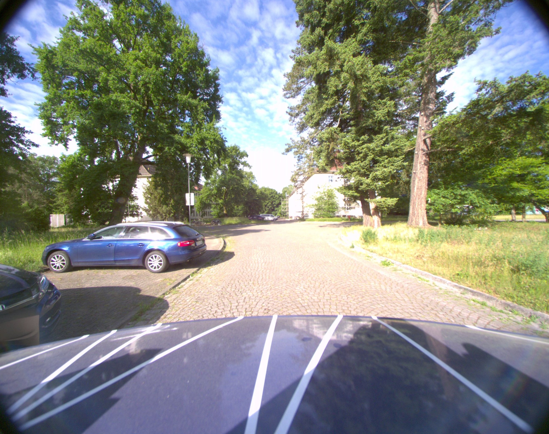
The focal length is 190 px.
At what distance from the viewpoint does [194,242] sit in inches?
231

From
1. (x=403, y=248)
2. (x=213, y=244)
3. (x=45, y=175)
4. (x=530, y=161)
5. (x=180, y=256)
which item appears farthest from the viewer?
(x=45, y=175)

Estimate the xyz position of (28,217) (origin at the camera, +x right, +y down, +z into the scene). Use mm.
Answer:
(-25788, -188, 20150)

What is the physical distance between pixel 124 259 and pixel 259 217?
3511 centimetres

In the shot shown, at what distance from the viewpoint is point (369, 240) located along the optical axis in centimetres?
875

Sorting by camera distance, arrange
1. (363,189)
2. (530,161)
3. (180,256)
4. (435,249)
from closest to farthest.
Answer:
(180,256) < (435,249) < (363,189) < (530,161)

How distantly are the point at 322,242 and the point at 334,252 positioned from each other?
286cm

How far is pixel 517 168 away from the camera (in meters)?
15.5

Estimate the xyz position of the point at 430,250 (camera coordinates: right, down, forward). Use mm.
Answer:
(5237, 1056, 6521)

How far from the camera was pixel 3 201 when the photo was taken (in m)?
17.0

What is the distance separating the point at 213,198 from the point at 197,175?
84.6 ft

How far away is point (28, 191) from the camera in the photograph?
194 ft

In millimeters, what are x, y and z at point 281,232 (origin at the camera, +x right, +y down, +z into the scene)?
(519, 1233, 18110)

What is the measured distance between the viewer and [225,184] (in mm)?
52070

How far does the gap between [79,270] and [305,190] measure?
58.8 m

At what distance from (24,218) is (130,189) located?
11867mm

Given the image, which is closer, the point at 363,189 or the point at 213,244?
the point at 213,244

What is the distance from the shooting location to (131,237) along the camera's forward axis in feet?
19.2

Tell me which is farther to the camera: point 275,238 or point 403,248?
point 275,238

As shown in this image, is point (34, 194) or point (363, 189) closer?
point (363, 189)

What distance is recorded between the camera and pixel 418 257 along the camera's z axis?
6.31 metres

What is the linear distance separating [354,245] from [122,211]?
23426mm

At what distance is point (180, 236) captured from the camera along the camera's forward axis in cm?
553
